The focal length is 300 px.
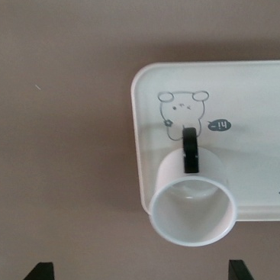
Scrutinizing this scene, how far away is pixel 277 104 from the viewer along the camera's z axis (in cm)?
33.8

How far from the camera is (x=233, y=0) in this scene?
11.91 inches

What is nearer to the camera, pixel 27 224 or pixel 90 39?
pixel 90 39

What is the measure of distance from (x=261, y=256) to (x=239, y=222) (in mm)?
79

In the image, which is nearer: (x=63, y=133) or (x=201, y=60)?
(x=201, y=60)

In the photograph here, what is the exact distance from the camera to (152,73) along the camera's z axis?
34.3 centimetres

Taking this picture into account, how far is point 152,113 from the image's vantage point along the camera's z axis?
0.36 m

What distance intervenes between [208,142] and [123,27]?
0.550ft

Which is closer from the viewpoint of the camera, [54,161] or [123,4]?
[123,4]

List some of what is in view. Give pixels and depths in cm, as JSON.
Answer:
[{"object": "cup", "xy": [193, 206], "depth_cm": 39.4}]

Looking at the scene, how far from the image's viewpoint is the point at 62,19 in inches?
13.08

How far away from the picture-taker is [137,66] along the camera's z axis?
0.34m

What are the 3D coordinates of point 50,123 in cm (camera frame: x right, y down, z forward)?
(-11.2, -2.1, 38.6)

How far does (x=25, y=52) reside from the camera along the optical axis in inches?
13.89

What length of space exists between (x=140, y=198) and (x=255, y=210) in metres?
0.16

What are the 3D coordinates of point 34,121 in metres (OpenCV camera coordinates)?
(-0.133, -0.023, 0.387)

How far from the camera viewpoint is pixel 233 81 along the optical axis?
334 millimetres

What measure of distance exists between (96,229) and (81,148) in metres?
0.14
